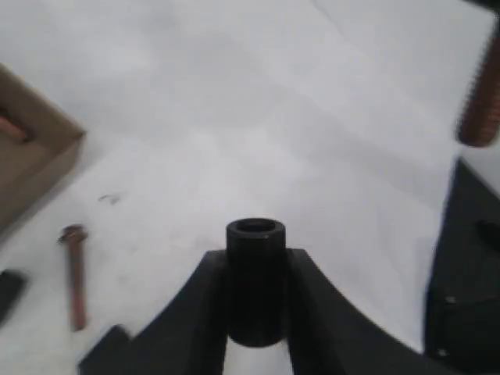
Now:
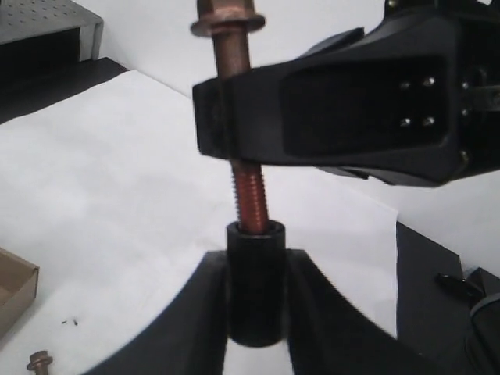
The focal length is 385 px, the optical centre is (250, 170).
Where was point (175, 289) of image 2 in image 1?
[169, 207]
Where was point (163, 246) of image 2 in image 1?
[159, 161]
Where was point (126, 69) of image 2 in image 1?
out of view
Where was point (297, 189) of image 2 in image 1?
[303, 122]
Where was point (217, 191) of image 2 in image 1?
[220, 111]
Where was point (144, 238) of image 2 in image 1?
[138, 149]
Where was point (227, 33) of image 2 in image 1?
moved
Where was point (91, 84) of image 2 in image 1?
out of view
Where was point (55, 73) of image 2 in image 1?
out of view
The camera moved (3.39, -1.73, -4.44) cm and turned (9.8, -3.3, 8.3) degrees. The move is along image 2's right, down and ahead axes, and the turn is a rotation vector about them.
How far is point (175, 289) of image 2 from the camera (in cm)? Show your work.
Match in image 1: (169, 207)
Lens distortion: small
With the camera's turn undone = (169, 207) rotated by (-9.8, 3.3, -8.3) degrees = (201, 284)
Shift in x = 201 - 175 = 26 px
Pixels from centre = 201 - 250 = -49 px
Depth = (focal length × move right - pixels from centre × move ahead) / shift = (385 × 3.39 - (-49) × (-4.44)) / 26 = (1305.15 - 217.56) / 26 = 1087.59 / 26 = 41.8 cm
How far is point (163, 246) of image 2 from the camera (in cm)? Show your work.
Match in image 1: (159, 161)
Lens distortion: small
With the camera's turn undone = (159, 161) rotated by (-9.8, 3.3, -8.3) degrees = (185, 239)
Shift in x = 185 - 163 = 22 px
Pixels from centre = 185 - 250 = -65 px
Depth = (focal length × move right - pixels from centre × move ahead) / shift = (385 × 3.39 - (-65) × (-4.44)) / 22 = (1305.15 - 288.6) / 22 = 1016.55 / 22 = 46.2 cm
